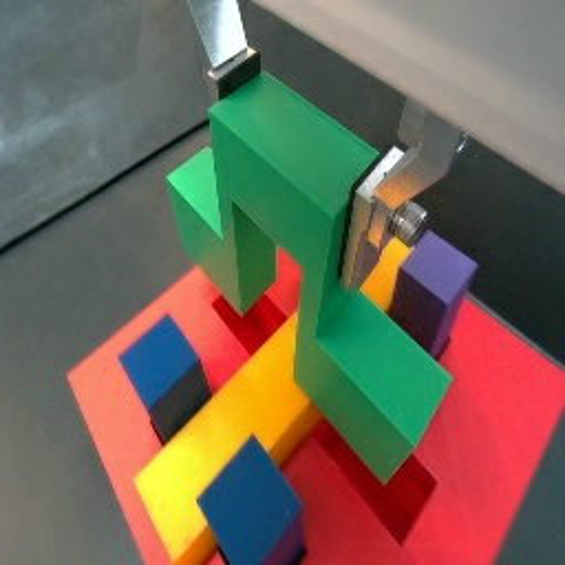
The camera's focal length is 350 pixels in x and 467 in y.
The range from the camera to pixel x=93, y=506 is 0.24 m.
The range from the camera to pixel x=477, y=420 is 0.20 m.
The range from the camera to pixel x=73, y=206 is 0.41 m.
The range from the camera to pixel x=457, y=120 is 0.07 m.
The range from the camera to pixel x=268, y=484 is 0.13 m.
